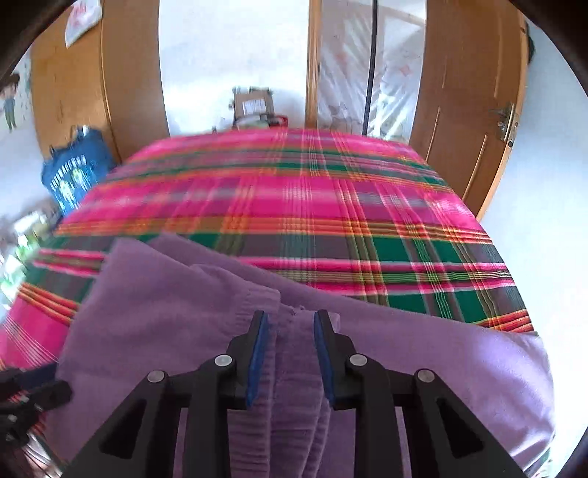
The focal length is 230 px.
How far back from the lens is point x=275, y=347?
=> 12.4 centimetres.
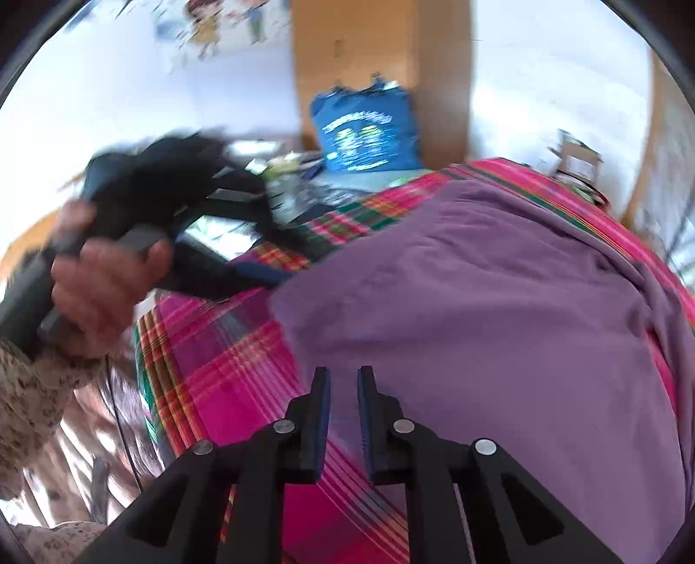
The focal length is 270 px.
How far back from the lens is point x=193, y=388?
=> 16.1 centimetres.
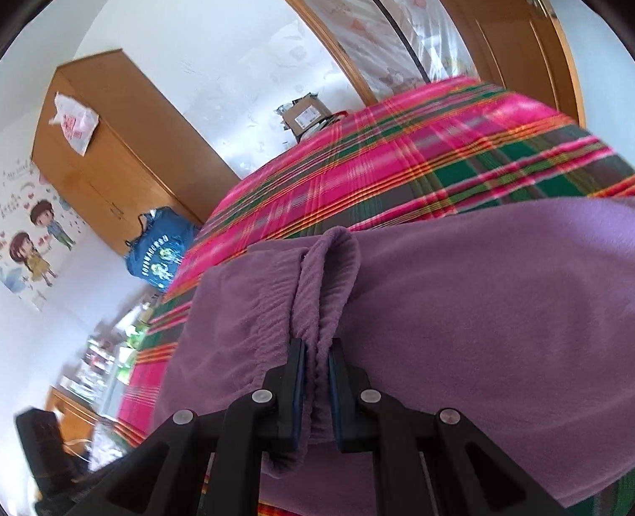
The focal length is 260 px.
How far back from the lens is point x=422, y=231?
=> 16.0 centimetres.
